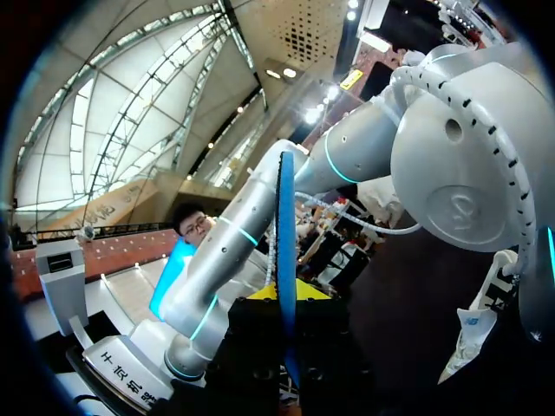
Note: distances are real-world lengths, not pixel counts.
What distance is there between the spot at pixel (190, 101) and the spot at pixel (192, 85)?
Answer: Roughly 1.7ft.
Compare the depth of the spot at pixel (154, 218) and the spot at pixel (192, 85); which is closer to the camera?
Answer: The spot at pixel (192, 85).
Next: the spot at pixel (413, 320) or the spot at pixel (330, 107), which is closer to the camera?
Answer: The spot at pixel (413, 320).
